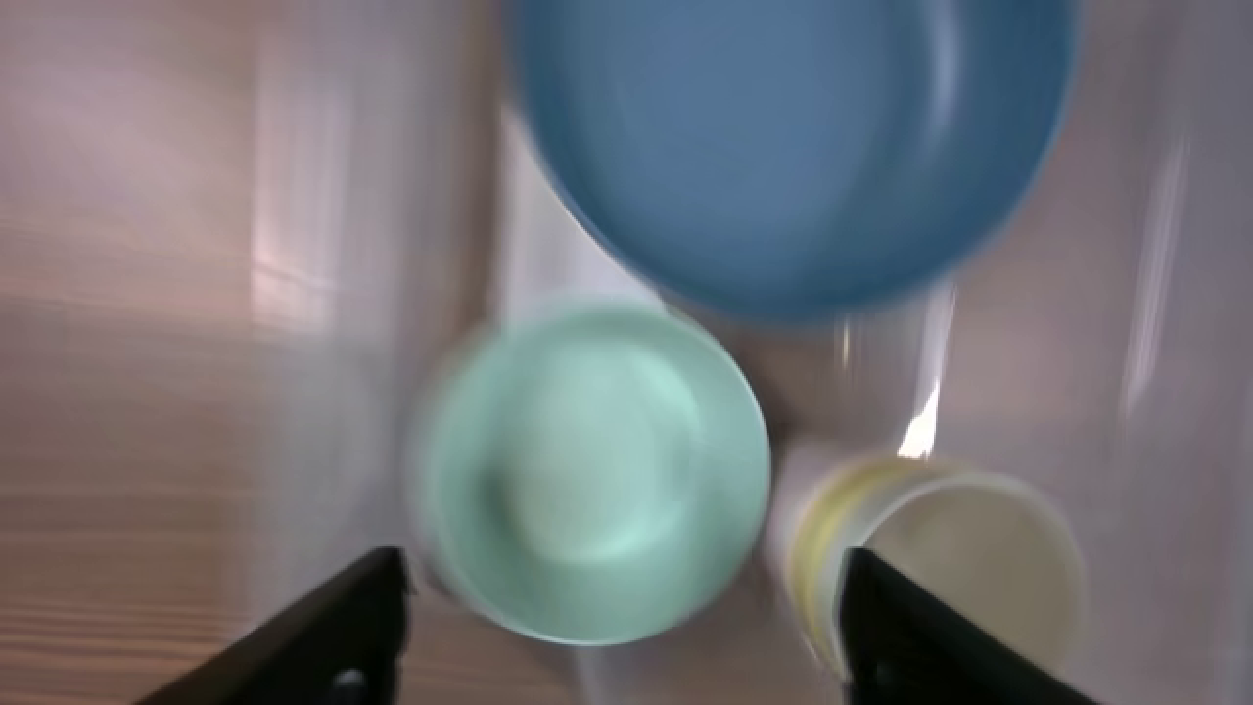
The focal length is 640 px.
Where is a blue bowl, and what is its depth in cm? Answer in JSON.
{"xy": [793, 143], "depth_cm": 27.6}
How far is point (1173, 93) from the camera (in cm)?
31.3
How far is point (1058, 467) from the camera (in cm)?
31.7
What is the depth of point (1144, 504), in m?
0.325
